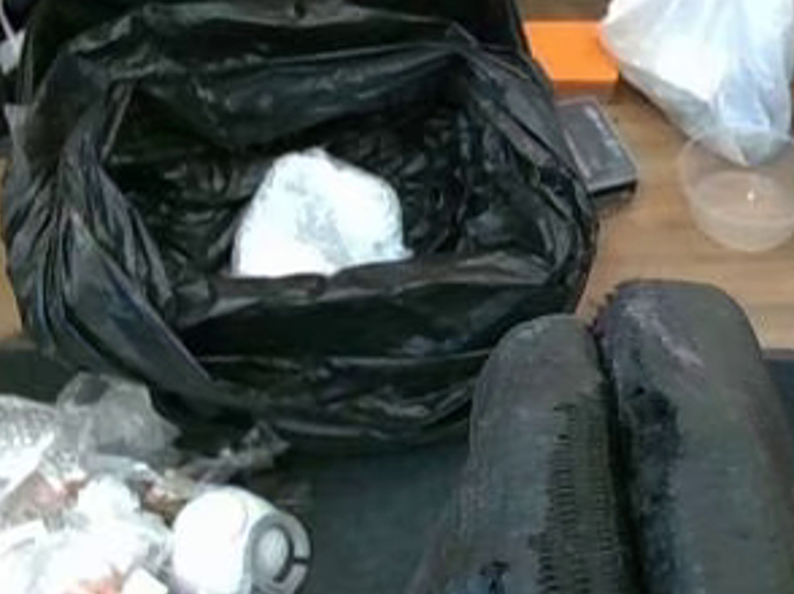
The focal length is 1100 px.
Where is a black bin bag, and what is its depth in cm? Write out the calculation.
Pixel: (163, 112)
Endpoints: (13, 154), (585, 278)
Apparent span = sqrt((585 - 13)^2 + (278 - 154)^2) = 585 px
Real span ≈ 50.1 cm
Distance = focal length * real span / apparent span = 1100 * 50.1 / 585 = 94.2 cm
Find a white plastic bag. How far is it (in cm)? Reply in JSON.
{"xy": [703, 31], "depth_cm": 131.0}
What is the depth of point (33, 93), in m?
0.973
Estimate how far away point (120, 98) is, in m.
0.974
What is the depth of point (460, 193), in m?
1.097
